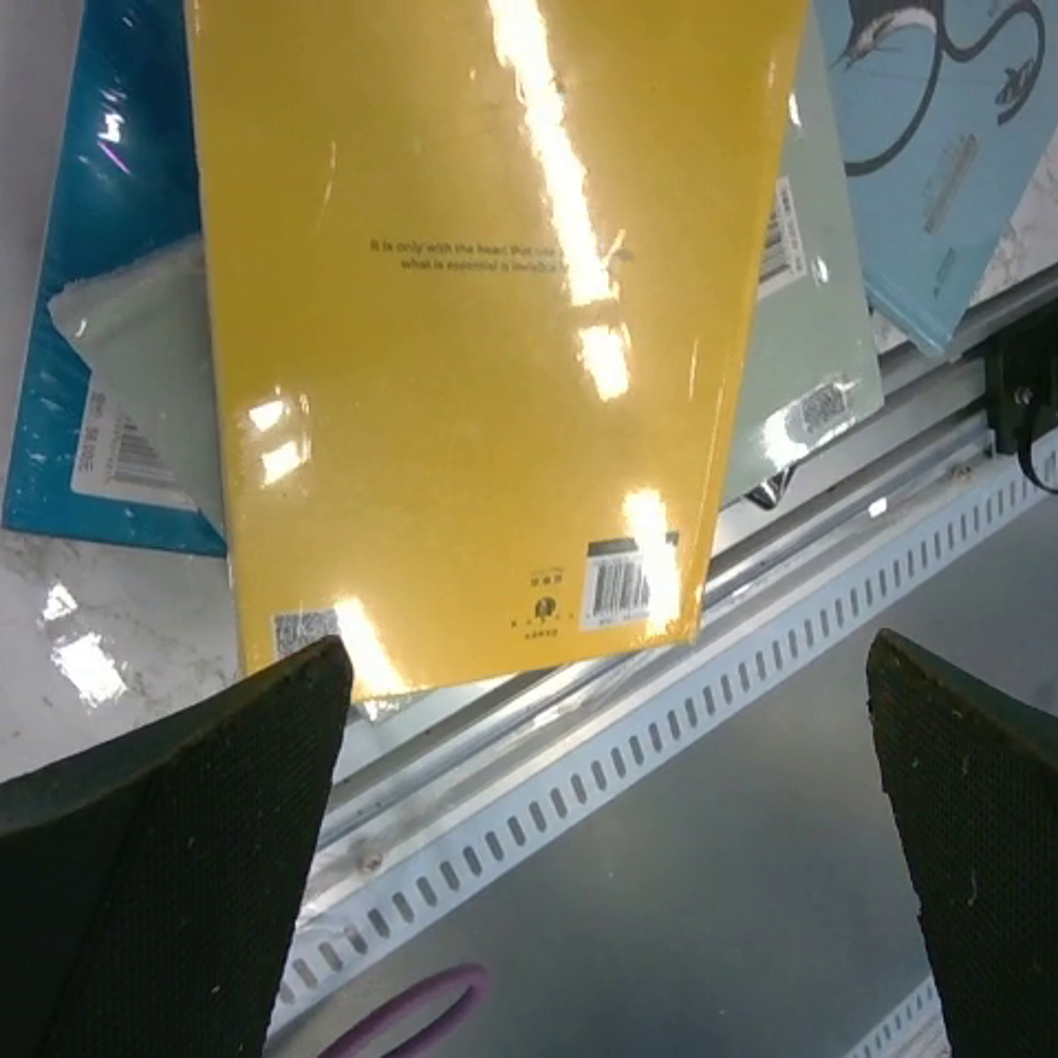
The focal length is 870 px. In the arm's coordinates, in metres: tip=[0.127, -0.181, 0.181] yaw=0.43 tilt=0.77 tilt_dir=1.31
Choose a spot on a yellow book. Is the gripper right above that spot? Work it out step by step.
Yellow book: pixel (483, 210)
Where the gripper would land: (407, 505)
Error right in the image ≈ 0.020 m
Error up in the image ≈ 0.075 m
Image right, in the arm's axes = (cos(yaw), sin(yaw)) = (cos(0.43), sin(0.43)) = (0.909, 0.417)
Image up, in the arm's axes = (-sin(yaw), cos(yaw)) = (-0.417, 0.909)
Move = error right * image right + error up * image up = 0.020 * (0.909, 0.417) + 0.075 * (-0.417, 0.909) = (-0.013, 0.077) m
Goal = tip + move = (0.127, -0.181) + (-0.013, 0.077) = (0.114, -0.104) m
Length of the move = sqrt((-0.013)^2 + 0.077^2) = 0.078 m
Lined up (within 0.02 m)? 0.078 >= 0.02, so no
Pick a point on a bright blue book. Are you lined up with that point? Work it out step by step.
Bright blue book: pixel (948, 89)
Where the gripper would land: (407, 505)
Error right in the image ≈ 0.244 m
Error up in the image ≈ 0.127 m
Image right, in the arm's axes = (cos(yaw), sin(yaw)) = (cos(0.43), sin(0.43)) = (0.909, 0.417)
Image up, in the arm's axes = (-sin(yaw), cos(yaw)) = (-0.417, 0.909)
Move = error right * image right + error up * image up = 0.244 * (0.909, 0.417) + 0.127 * (-0.417, 0.909) = (0.169, 0.217) m
Goal = tip + move = (0.127, -0.181) + (0.169, 0.217) = (0.296, 0.036) m
Length of the move = sqrt(0.169^2 + 0.217^2) = 0.275 m
Lined up (within 0.02 m)? 0.275 >= 0.02, so no
